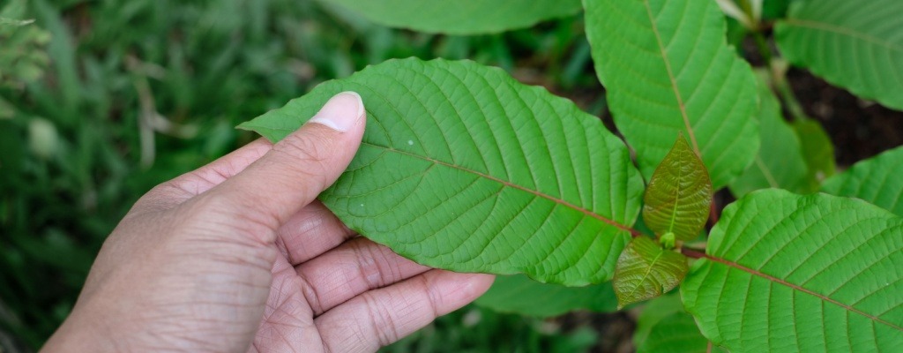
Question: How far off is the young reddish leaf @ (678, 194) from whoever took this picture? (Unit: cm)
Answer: 31.4 centimetres

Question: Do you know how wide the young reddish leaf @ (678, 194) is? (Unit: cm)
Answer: 2.3 centimetres

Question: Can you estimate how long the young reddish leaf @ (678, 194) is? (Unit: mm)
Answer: 36 millimetres

